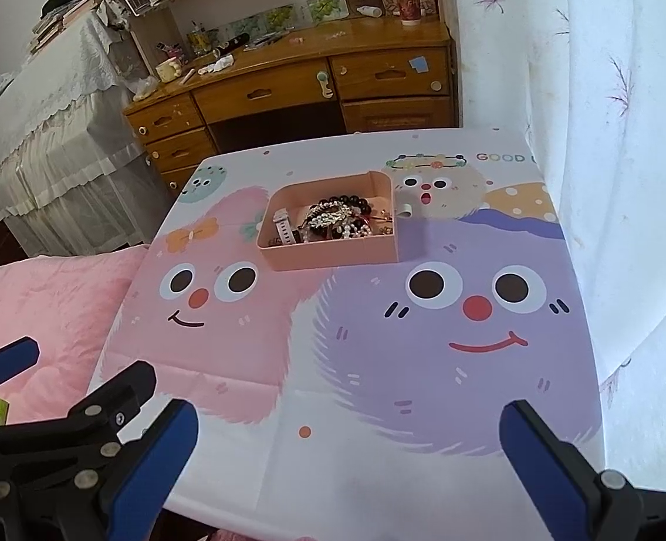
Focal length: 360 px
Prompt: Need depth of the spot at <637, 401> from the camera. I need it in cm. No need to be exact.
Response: 20 centimetres

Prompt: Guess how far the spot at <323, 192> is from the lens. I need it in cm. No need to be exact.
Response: 53 centimetres

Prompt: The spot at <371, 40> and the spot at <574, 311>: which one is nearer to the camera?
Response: the spot at <574, 311>

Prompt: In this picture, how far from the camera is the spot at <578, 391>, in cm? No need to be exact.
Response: 28 centimetres

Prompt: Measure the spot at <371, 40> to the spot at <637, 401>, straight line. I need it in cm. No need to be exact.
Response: 105 centimetres

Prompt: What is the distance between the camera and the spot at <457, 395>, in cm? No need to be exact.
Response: 32 centimetres

